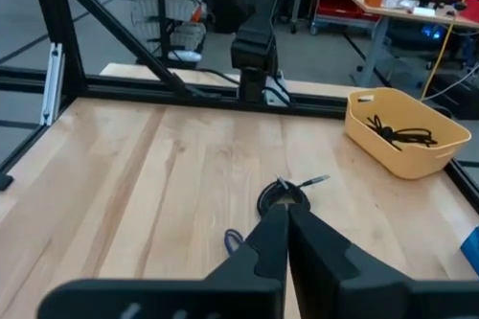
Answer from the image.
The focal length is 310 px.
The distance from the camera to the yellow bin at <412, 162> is 49.5 centimetres.
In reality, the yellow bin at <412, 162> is 19.8 centimetres wide.
